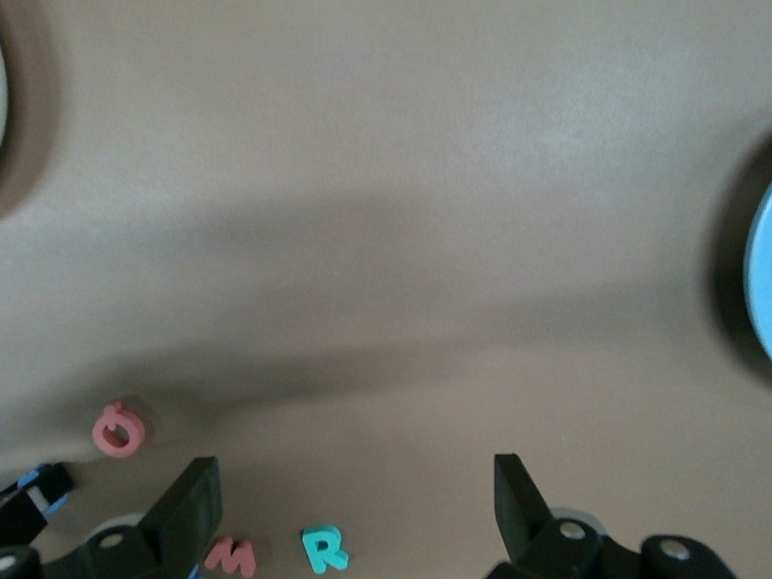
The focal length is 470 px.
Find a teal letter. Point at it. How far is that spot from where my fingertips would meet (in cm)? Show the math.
Where the fingertips would meet: pixel (357, 461), depth: about 16.4 cm
Teal letter: pixel (322, 539), depth: about 32.6 cm
Ahead = object depth - fingertip depth = 32.6 - 16.4 = 16.2 cm
Right of the fingertips: about -3.6 cm
Down from the fingertips: about 11.5 cm
Distance = sqrt(ahead^2 + right^2 + down^2) = sqrt(16.2^2 + (-3.6)^2 + 11.5^2) = 20.2 cm
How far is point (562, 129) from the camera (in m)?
0.27
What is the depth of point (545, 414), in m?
0.30
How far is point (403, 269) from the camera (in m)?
0.29
